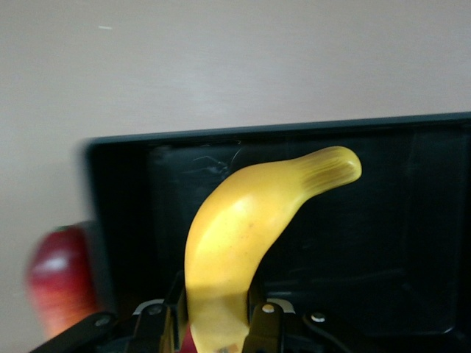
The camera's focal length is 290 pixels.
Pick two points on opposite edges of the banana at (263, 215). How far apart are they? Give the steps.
Actual size ≈ 10.0 cm
Endpoints: (190, 323), (304, 156)
Size in the image = √((304 - 190)² + (323 - 156)²) = 202 px
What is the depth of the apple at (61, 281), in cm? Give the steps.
Actual size ≈ 5.6 cm
Endpoints: (27, 287), (91, 276)
Size in the image = √((91 - 27)² + (287 - 276)²) = 65 px
Distance from the camera = focal length × actual size / size in the image = 290 × 5.6 / 65 = 25.0 cm
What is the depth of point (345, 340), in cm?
9.5
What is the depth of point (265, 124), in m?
0.266
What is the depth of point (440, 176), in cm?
26.4
